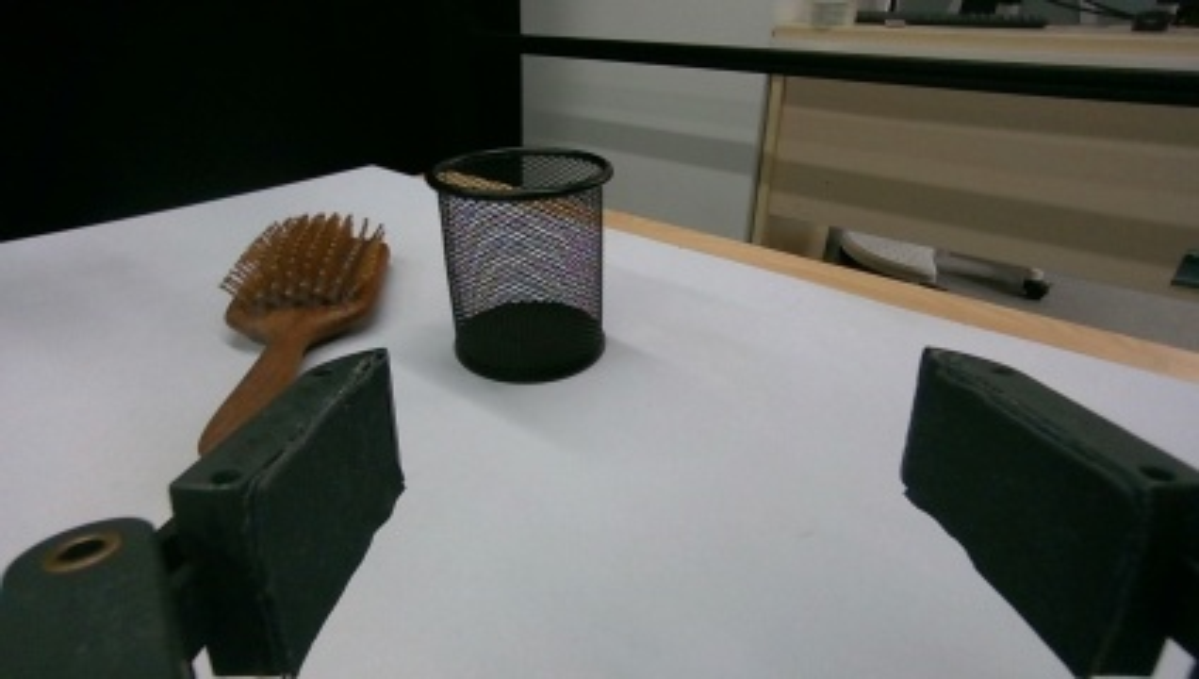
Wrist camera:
Is a gripper opening of 2 in wide enough to fit around the cup? Reply YES or NO. Answer: NO
With the hairbrush as the goal, is the required motion of the cup to the left or to the right in the image? Answer: left
